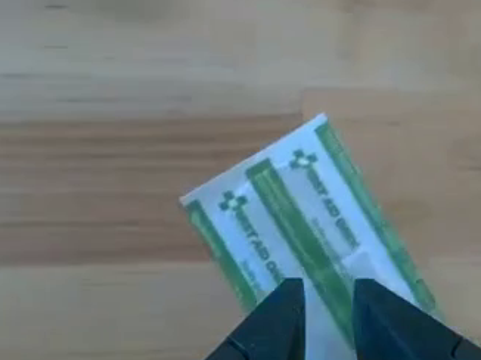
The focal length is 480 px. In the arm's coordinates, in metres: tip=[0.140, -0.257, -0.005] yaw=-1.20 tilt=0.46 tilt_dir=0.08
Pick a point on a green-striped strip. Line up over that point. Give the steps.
Green-striped strip: pixel (295, 229)
Where the gripper would land: (323, 293)
Offset right in the image ≈ -0.007 m
Offset up in the image ≈ 0.017 m
Image right, in the arm's axes = (cos(yaw), sin(yaw)) = (cos(-1.20), sin(-1.20)) = (0.362, -0.932)
Image up, in the arm's axes = (-sin(yaw), cos(yaw)) = (0.932, 0.362)
Move = offset right · image right + offset up · image up = -0.007 · (0.362, -0.932) + 0.017 · (0.932, 0.362) = (0.013, 0.013) m
Target = tip + move = (0.140, -0.257) + (0.013, 0.013) = (0.153, -0.244) m
Length of the move = √(0.013² + 0.013²) = 0.018 m
Lined up before moving (within 0.02 m)? 0.018 < 0.02, so yes
